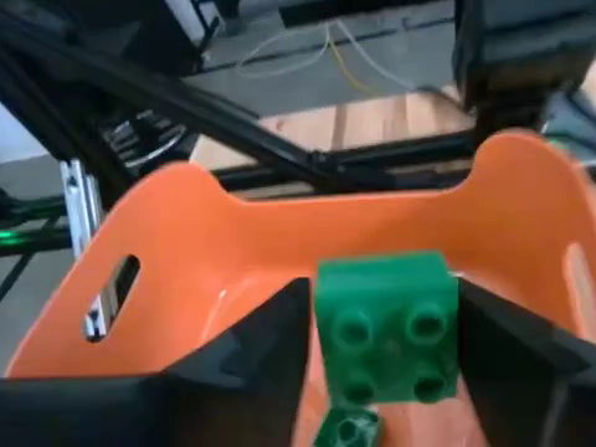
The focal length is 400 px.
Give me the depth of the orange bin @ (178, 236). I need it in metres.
0.299m
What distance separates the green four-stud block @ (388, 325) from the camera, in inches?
3.5in
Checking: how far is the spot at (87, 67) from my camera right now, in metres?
0.293m
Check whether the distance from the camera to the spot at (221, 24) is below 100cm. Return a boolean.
False
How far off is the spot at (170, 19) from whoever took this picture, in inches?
105.6in
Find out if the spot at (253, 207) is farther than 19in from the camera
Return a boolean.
False
